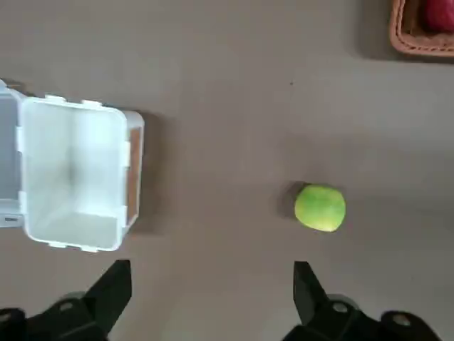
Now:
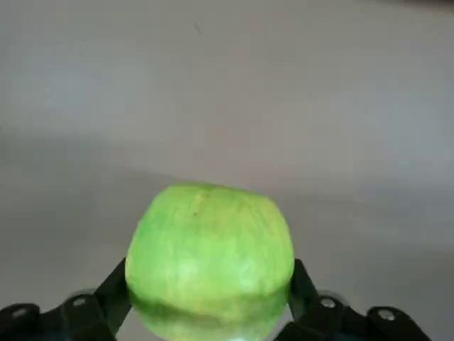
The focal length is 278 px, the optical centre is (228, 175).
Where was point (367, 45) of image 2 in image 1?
[383, 84]
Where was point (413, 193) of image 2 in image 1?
[409, 164]
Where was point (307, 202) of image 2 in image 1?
[350, 173]
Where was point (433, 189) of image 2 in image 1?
[420, 161]
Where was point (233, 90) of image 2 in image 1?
[308, 115]
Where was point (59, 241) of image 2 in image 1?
[213, 204]
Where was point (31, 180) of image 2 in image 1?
[197, 172]
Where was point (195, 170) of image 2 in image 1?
[288, 160]
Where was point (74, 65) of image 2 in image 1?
[219, 107]
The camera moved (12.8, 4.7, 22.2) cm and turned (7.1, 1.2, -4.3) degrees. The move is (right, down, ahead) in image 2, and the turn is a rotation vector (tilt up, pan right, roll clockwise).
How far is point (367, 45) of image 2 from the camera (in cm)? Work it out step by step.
In image 1: (383, 84)
Lens distortion: small
Without the rotation = (383, 84) rotated by (-7.1, -1.2, 4.3) degrees = (376, 133)
Disparity in y = 133 - 45 = 88 px
Pixels from centre = 133 - 175 = -42 px
Depth = (focal length · move down - pixels from centre · move ahead) / disparity = (278 · 4.7 - (-42) · 22.2) / 88 = (1306.6 - (-932.4)) / 88 = 2239 / 88 = 25.4 cm
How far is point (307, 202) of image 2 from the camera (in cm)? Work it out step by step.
In image 1: (350, 173)
Lens distortion: small
Without the rotation = (350, 173) rotated by (-7.1, -1.2, 4.3) degrees = (343, 216)
Disparity in x = 343 - 307 = 36 px
Pixels from centre = 343 - 228 = 115 px
Depth = (focal length · move right - pixels from centre · move ahead) / disparity = (278 · 12.8 - 115 · 22.2) / 36 = (3558.4 - 2553) / 36 = 1005.4 / 36 = 27.9 cm
